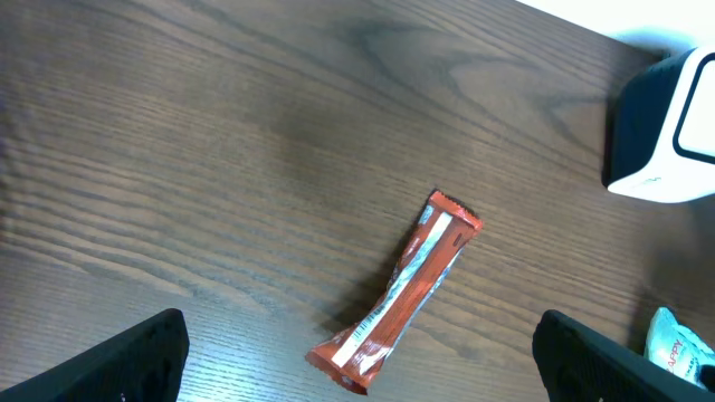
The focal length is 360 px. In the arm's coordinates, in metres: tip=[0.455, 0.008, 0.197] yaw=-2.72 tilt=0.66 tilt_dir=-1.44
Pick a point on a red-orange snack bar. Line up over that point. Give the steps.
Red-orange snack bar: at (351, 356)
Going straight down, the gripper lands at: (305, 284)
Error right in the image: about 0.032 m
Error up in the image: about -0.048 m
Image right, in the arm's axes = (cos(yaw), sin(yaw)) = (cos(-2.72), sin(-2.72)) = (-0.912, -0.409)
Image up, in the arm's axes = (-sin(yaw), cos(yaw)) = (0.409, -0.912)
Move = error right * image right + error up * image up = 0.032 * (-0.912, -0.409) + (-0.048) * (0.409, -0.912) = (-0.049, 0.031) m
New position = tip + move = (0.455, 0.008) + (-0.049, 0.031) = (0.406, 0.039) m
Distance to move = sqrt((-0.049)^2 + 0.031^2) = 0.058 m
Already lined up (within 0.02 m)? 0.058 >= 0.02, so no
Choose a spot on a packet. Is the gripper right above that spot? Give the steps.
Packet: at (678, 352)
Going straight down, the gripper lands at: (305, 284)
Error right in the image: about 0.315 m
Error up in the image: about -0.057 m
Image right, in the arm's axes = (cos(yaw), sin(yaw)) = (cos(-2.72), sin(-2.72)) = (-0.912, -0.409)
Image up, in the arm's axes = (-sin(yaw), cos(yaw)) = (0.409, -0.912)
Move = error right * image right + error up * image up = 0.315 * (-0.912, -0.409) + (-0.057) * (0.409, -0.912) = (-0.311, -0.077) m
New position = tip + move = (0.455, 0.008) + (-0.311, -0.077) = (0.144, -0.069) m
Distance to move = sqrt((-0.311)^2 + (-0.077)^2) = 0.320 m
Lined up (within 0.02 m)? 0.320 >= 0.02, so no
